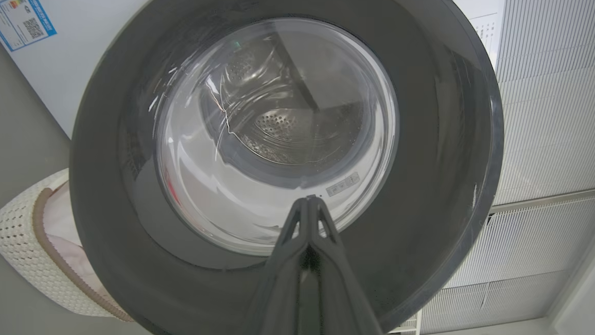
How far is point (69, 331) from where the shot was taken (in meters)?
0.448

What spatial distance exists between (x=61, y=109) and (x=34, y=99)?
42mm

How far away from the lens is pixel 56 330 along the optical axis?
0.428 m

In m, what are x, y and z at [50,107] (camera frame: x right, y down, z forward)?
(-0.466, -0.114, 0.474)

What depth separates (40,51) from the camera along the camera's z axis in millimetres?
453

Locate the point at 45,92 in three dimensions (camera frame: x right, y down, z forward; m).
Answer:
(-0.466, -0.139, 0.462)

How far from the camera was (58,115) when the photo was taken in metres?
0.487

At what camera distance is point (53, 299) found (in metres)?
0.412

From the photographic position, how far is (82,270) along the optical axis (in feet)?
1.351

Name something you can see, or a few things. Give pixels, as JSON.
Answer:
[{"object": "blue label", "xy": [19, 19]}]

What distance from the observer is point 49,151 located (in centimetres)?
46.9

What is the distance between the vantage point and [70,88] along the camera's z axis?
47.9cm
